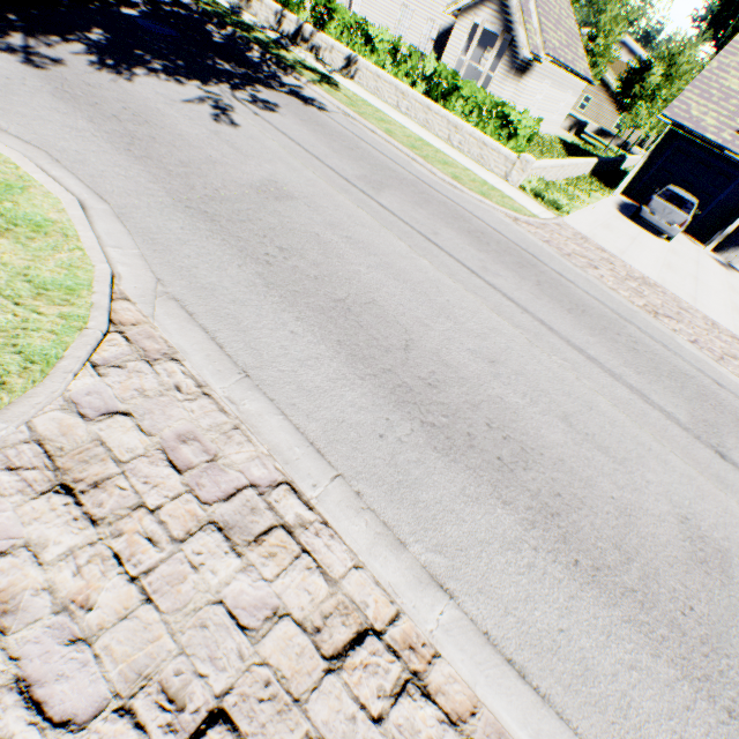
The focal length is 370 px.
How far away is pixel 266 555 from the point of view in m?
2.70

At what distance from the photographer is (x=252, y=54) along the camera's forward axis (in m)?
12.1

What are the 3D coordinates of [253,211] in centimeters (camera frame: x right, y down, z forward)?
(-181, -246, 577)

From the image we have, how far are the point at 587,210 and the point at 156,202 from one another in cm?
1516

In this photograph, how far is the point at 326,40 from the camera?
14438mm

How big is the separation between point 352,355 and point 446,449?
1.53m

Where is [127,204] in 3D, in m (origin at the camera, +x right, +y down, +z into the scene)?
(-3.17, -2.16, 4.84)

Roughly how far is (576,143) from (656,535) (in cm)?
3385

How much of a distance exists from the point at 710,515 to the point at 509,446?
3.05 meters

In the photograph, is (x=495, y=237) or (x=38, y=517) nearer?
(x=38, y=517)

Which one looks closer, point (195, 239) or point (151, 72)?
point (195, 239)

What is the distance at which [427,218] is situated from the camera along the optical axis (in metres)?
8.10

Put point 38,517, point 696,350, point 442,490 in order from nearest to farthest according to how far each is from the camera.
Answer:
point 38,517 < point 442,490 < point 696,350

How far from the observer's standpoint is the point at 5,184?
4.14 meters

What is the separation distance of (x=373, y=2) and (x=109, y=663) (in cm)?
3106

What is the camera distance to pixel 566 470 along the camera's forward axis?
4434mm

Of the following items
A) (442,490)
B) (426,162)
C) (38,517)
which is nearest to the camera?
(38,517)

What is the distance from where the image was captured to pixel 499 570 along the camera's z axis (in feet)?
10.8

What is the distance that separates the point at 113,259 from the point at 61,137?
2818 millimetres

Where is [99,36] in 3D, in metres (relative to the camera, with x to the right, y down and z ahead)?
(-6.07, -7.49, 8.31)

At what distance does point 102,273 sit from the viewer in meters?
3.80

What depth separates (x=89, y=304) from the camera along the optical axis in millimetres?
3502

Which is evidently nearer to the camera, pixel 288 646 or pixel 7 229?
pixel 288 646
